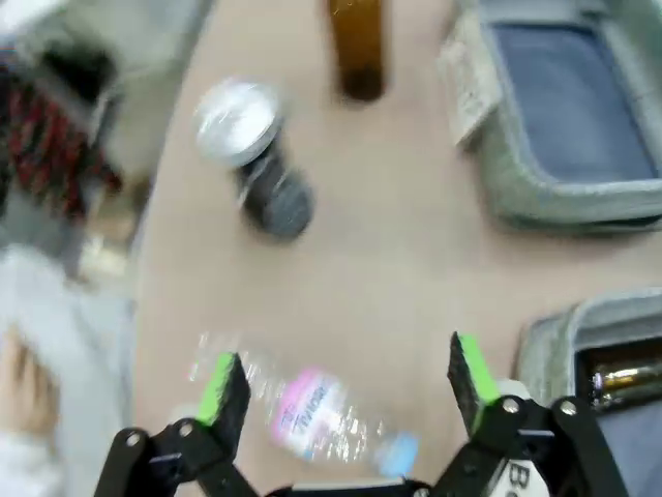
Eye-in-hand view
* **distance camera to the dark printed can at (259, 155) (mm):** 209
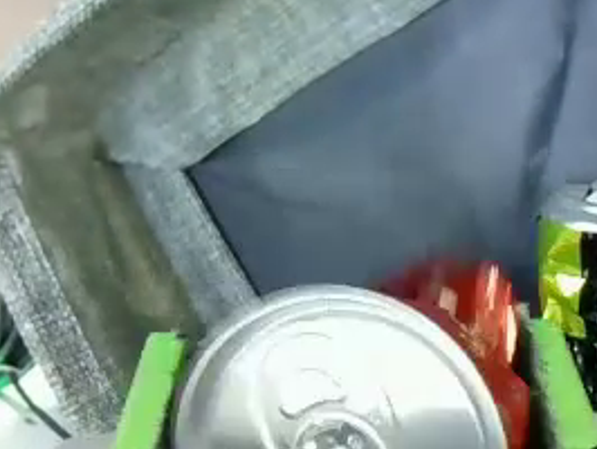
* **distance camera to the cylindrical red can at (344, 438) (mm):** 118
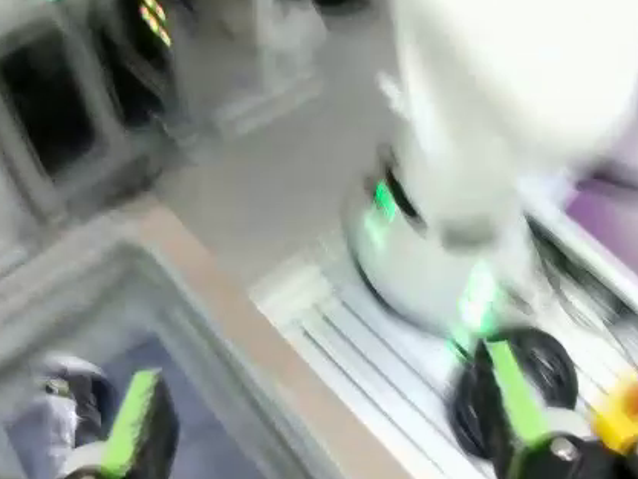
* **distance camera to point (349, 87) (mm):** 2010
